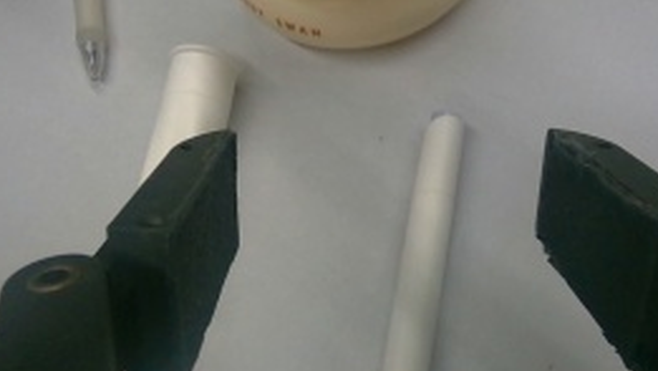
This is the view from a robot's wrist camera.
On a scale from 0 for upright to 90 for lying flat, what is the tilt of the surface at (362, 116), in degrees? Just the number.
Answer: 90
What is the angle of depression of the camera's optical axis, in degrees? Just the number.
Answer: 66
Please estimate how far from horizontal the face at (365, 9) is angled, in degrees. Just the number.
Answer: 78
